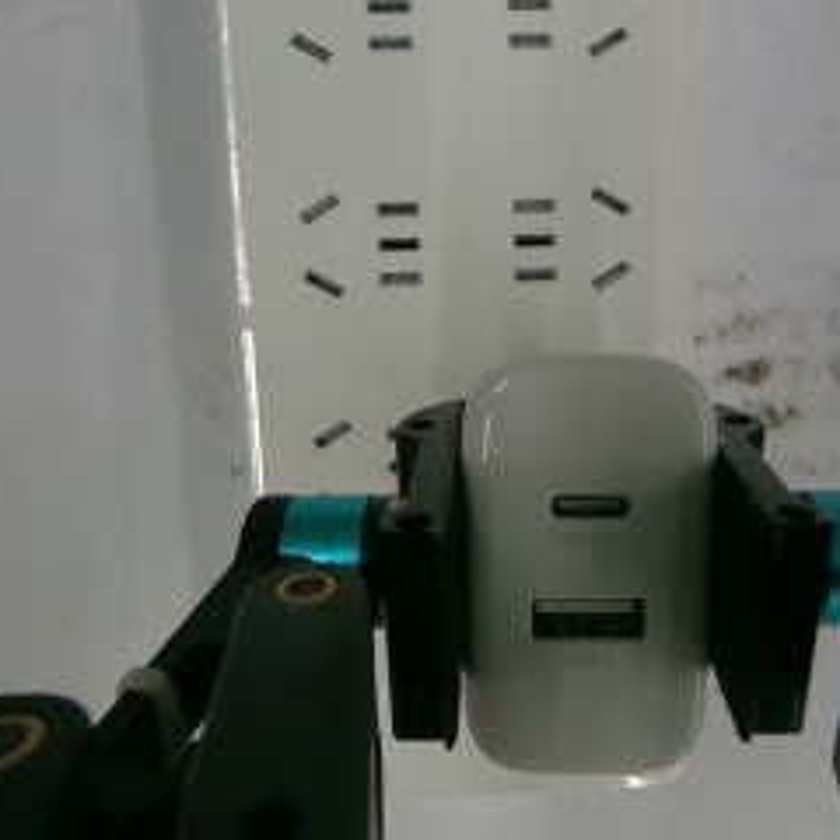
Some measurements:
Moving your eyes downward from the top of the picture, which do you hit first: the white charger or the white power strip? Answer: the white power strip
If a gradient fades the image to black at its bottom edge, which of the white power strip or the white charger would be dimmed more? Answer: the white charger
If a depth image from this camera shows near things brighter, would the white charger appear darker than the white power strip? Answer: no
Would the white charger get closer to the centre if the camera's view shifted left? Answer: no
